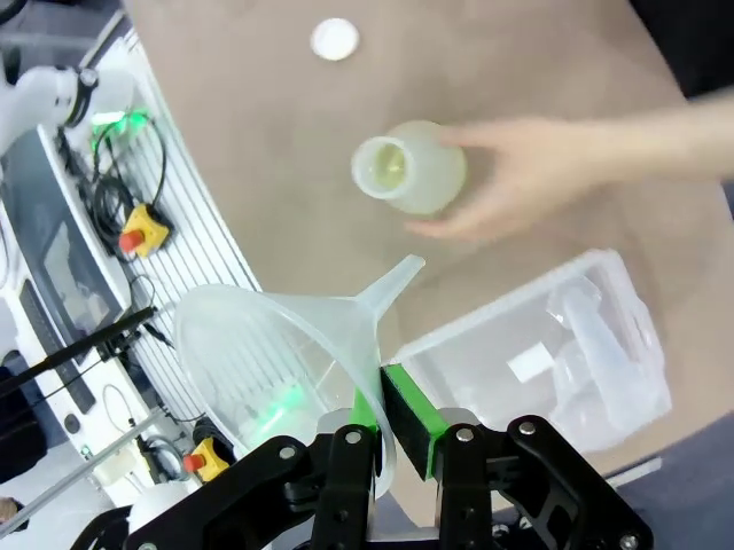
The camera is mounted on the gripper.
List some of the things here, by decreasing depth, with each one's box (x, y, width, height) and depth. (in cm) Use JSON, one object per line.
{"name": "clear plastic bin", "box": [395, 250, 276, 201], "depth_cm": 46.3}
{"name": "white bottle cap", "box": [311, 18, 48, 43], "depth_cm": 43.8}

